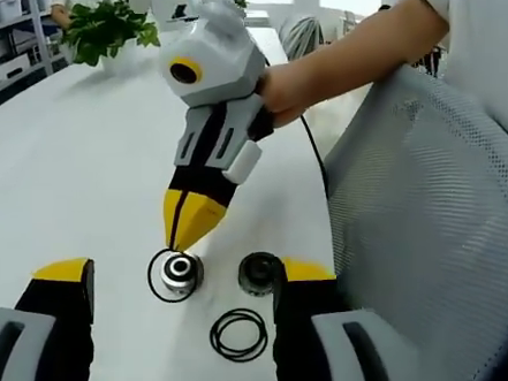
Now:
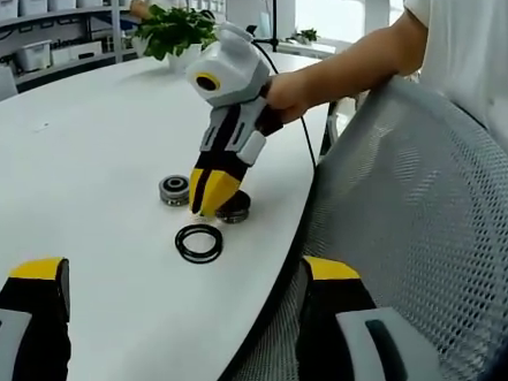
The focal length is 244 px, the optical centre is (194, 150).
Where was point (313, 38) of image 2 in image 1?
[243, 5]
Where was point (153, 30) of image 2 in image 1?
[81, 33]
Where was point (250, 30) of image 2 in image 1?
[180, 10]
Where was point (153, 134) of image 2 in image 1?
[116, 176]
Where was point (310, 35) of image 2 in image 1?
[240, 2]
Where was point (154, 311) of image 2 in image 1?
out of view
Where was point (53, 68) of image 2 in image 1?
out of view
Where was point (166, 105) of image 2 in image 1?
[117, 125]
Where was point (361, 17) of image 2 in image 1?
out of view
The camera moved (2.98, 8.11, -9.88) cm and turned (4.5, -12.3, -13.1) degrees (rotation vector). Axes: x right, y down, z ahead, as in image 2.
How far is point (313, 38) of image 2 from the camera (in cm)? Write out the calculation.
Match in image 1: (243, 5)
Lens distortion: too large to triangulate
Depth by eye ≈ 383.4 cm
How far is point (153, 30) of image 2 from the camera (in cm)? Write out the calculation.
Match in image 1: (81, 33)
Lens distortion: too large to triangulate
Depth by eye ≈ 88.2 cm
